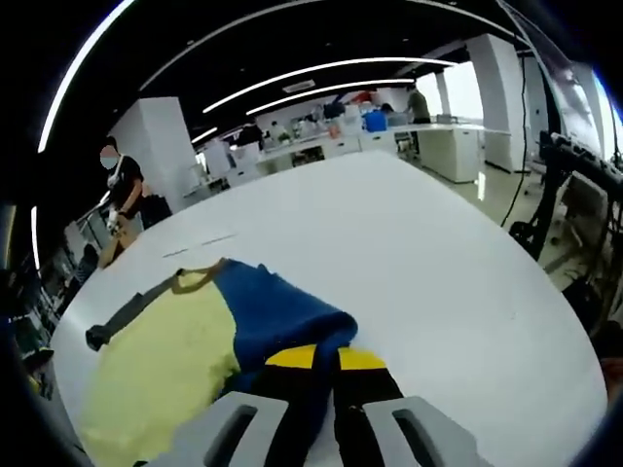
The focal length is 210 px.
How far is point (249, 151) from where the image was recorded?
211.2 cm

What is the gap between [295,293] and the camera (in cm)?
21.3

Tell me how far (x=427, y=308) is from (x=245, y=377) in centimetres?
16.8

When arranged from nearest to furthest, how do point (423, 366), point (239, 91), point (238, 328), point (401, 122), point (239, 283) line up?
point (423, 366) < point (238, 328) < point (239, 283) < point (401, 122) < point (239, 91)

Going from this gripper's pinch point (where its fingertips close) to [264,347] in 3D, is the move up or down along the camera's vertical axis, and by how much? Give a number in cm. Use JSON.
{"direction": "down", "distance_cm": 2.5}

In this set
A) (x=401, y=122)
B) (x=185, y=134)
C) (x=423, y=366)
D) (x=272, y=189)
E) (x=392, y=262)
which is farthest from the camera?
(x=401, y=122)

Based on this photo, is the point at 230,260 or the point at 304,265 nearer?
the point at 304,265

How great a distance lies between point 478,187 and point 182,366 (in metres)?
2.948

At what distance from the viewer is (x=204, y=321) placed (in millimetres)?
215

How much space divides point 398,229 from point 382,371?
23.7 cm

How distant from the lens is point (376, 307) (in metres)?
0.183

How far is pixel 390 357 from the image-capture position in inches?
5.44

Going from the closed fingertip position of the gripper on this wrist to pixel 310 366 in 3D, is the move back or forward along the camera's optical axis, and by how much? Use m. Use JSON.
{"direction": "back", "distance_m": 0.044}

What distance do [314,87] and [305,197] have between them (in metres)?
6.445

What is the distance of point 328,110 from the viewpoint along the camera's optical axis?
5117 mm

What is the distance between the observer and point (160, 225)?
0.970 metres

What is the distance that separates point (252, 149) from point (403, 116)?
280.0cm

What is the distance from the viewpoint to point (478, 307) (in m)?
0.143

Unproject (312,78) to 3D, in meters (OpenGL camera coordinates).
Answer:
(-0.262, 4.923, -4.379)

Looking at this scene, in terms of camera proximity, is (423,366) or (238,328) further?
(238,328)

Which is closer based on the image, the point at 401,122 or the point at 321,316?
the point at 321,316

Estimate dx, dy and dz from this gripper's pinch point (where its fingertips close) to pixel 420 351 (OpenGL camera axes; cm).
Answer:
(6.5, -2.4, -0.6)

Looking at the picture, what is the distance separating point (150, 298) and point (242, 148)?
7.450 ft

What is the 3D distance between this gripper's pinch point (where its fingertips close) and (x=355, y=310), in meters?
0.063

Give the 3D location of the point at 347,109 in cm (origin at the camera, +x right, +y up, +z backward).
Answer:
(28.5, 161.5, -195.5)

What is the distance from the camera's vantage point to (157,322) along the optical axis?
0.231 metres

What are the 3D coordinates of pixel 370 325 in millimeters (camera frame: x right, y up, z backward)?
(42, -66, -169)
